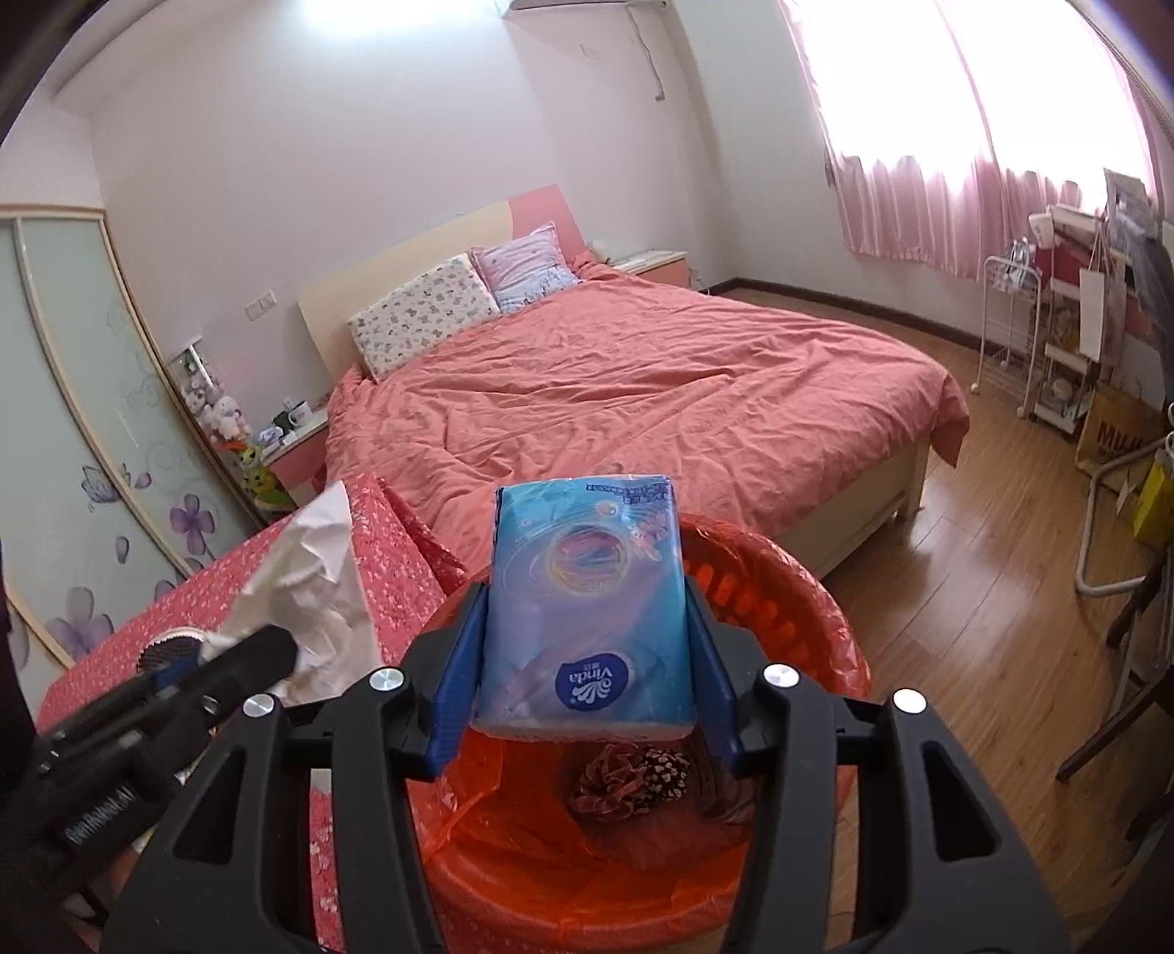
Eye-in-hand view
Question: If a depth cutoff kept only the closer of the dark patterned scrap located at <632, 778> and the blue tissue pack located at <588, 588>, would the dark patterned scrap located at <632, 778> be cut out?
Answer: yes

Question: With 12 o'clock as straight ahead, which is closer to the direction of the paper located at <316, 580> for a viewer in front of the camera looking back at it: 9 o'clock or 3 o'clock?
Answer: 3 o'clock

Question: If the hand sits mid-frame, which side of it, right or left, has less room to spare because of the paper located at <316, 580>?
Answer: left

